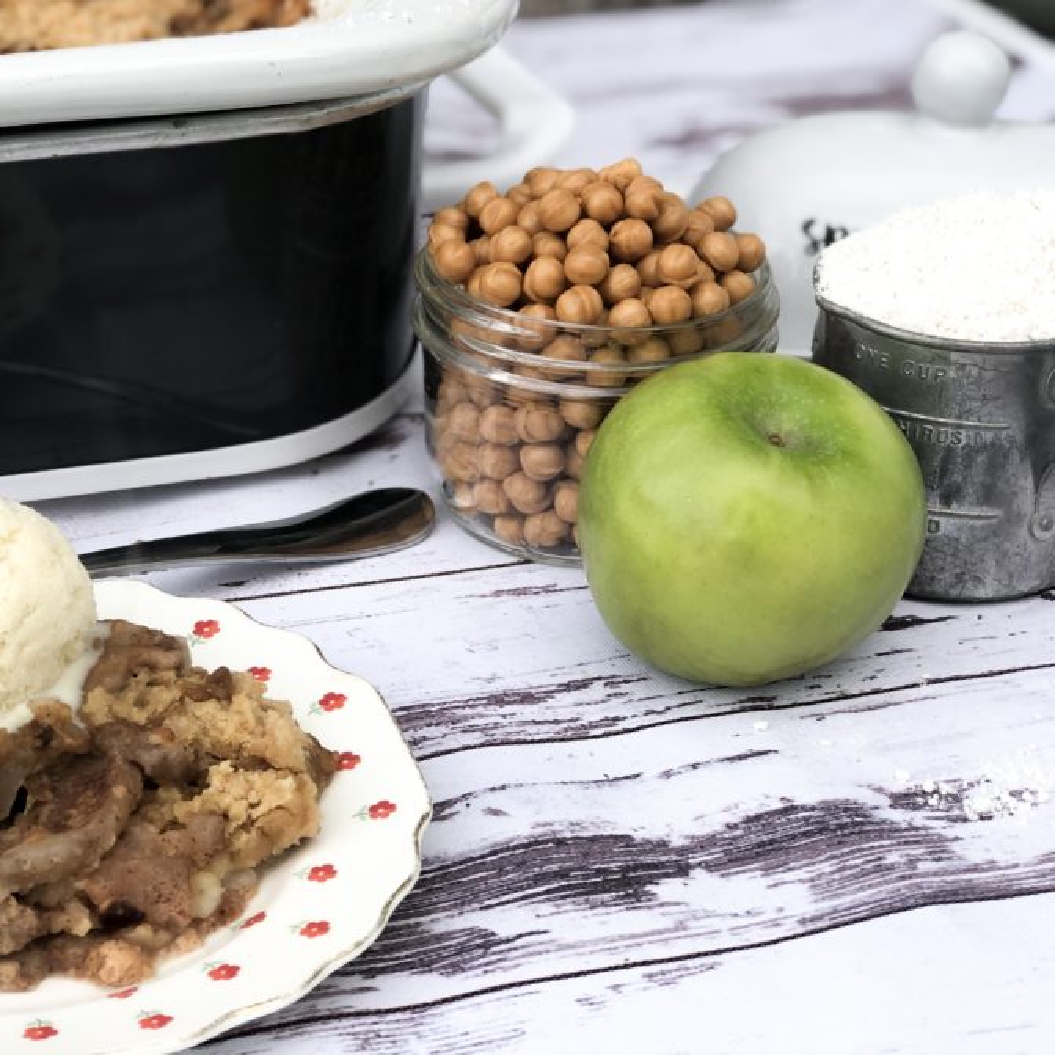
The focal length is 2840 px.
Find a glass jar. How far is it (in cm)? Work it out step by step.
Position in the image: (542, 401)
Edges: (434, 456), (774, 286)
Size in the image = √((774 − 434)² + (456 − 286)²) = 380 px
True size ≈ 9.2 cm
Depth = focal length × true size / size in the image = 2840 × 9.2 / 380 = 68.8 cm
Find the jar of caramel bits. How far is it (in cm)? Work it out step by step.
Position in the image: (569, 330)
Edges: (443, 495), (674, 195)
Size in the image = √((674 − 443)² + (495 − 195)²) = 379 px
True size ≈ 9.0 cm
Depth = focal length × true size / size in the image = 2840 × 9.0 / 379 = 67.4 cm
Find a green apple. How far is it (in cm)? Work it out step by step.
Position in the image: (746, 517)
Edges: (583, 559), (920, 474)
Size in the image = √((920 − 583)² + (559 − 474)²) = 348 px
True size ≈ 7.7 cm
Depth = focal length × true size / size in the image = 2840 × 7.7 / 348 = 62.8 cm
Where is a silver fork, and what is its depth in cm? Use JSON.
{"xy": [208, 545], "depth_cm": 68.5}
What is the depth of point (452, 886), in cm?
59.0
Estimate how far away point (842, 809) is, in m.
0.613
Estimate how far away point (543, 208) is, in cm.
67.5
